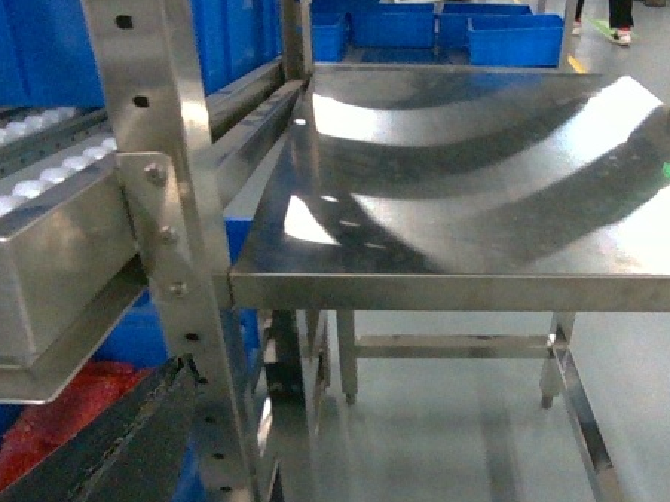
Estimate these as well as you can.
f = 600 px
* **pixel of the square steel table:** (516,167)
